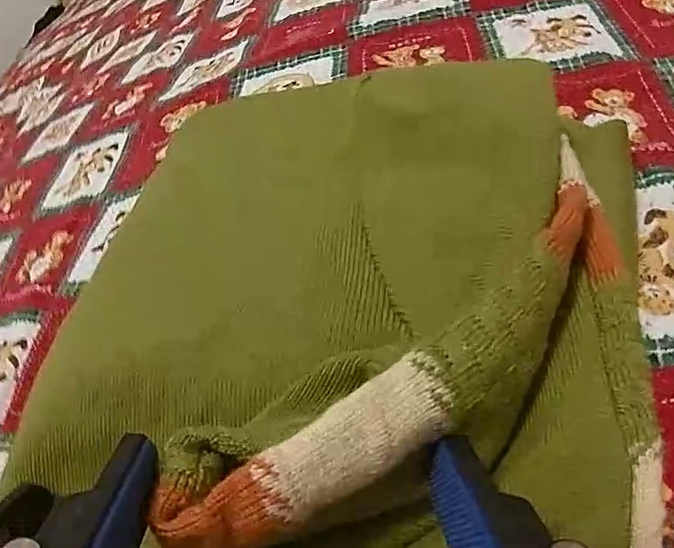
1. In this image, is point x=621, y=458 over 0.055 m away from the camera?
Yes
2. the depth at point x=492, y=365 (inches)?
4.4 in or so.
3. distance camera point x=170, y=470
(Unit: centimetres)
Roughly 10.9 cm.
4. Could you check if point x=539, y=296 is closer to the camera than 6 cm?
No
